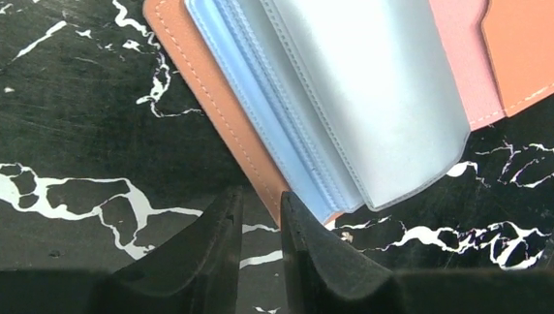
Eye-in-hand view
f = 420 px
farther item, the point at <69, 75> vs the point at <364, 259> ... The point at <69, 75>
more distant of the point at <243, 68> / the point at <552, 200> ... The point at <552, 200>
depth to the point at <141, 149> ... 0.14 m
